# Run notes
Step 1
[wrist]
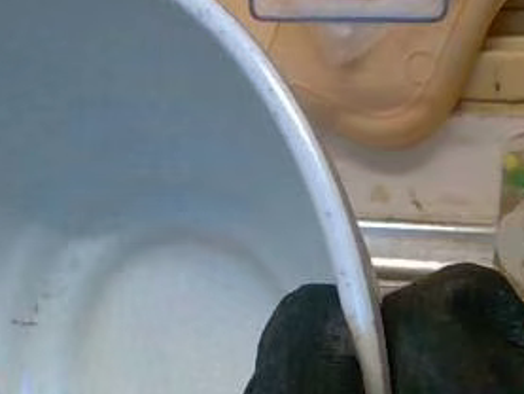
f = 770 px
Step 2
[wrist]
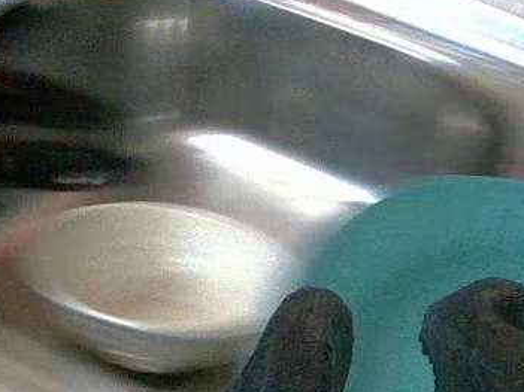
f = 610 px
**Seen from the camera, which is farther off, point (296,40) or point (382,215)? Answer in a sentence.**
Between point (296,40) and point (382,215), the greater distance from the camera belongs to point (296,40).

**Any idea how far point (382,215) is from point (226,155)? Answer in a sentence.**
The real-world distance between point (382,215) and point (226,155) is approximately 340 mm.

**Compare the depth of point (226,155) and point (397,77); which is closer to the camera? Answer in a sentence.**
Checking point (226,155) against point (397,77), the one with less depth is point (397,77).

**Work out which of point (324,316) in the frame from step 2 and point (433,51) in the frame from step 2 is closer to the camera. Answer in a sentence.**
Comparing how far point (324,316) in the frame from step 2 and point (433,51) in the frame from step 2 are from the camera, the nearer is point (324,316) in the frame from step 2.

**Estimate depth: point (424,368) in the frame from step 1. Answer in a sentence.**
Point (424,368) in the frame from step 1 is at a depth of 72 mm.

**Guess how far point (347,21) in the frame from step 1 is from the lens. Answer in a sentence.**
Looking through the camera, point (347,21) in the frame from step 1 is about 486 mm away.

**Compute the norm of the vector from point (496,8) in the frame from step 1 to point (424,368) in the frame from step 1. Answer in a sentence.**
A straight line from point (496,8) in the frame from step 1 to point (424,368) in the frame from step 1 would be 473 mm long.

